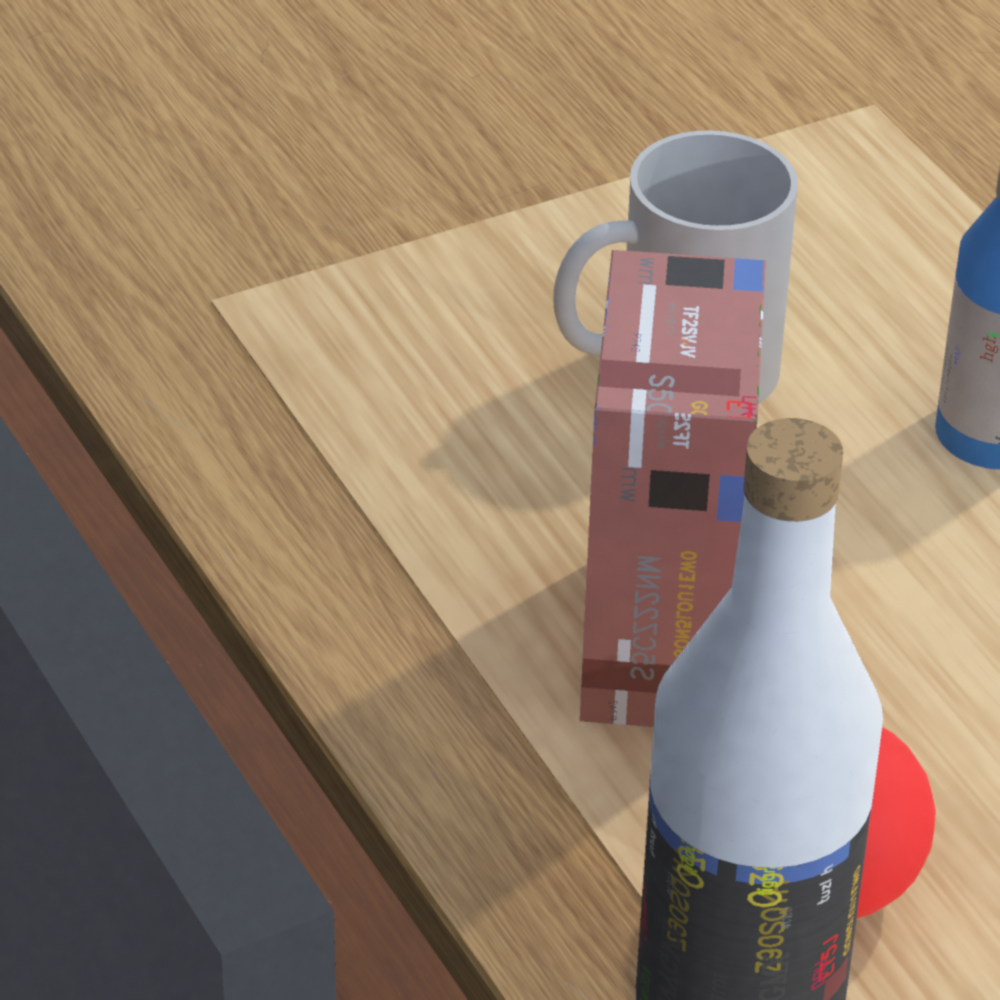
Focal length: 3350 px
Operator: Has the spot at pixel x=687, y=807 got more than 2 m of space between it and the camera? Write 1 for yes and 0 for no.
Robot: 0
Operator: What is the depth separation between the spot at pixel x=119, y=645 and the spot at pixel x=617, y=715, the farther of the two? I need it in m.
Robot: 0.79
Operator: what is distance between the box at x=665, y=466 and the spot at pixel x=671, y=528
I need it in m.
Robot: 0.03
Operator: camera-to-spot at pixel x=1, y=287 minus camera-to-bottle at x=763, y=758? I need it in m.
Robot: 0.50
Operator: Assess if the spot at pixel x=587, y=451 is at a larger distance from the camera than the spot at pixel x=671, y=528. Write 1 for yes and 0 for no.
Robot: 1
Operator: Estimate how far the spot at pixel x=687, y=807 lies from the bottle at x=763, y=758 in the physical scene. I need it in m.
Robot: 0.04
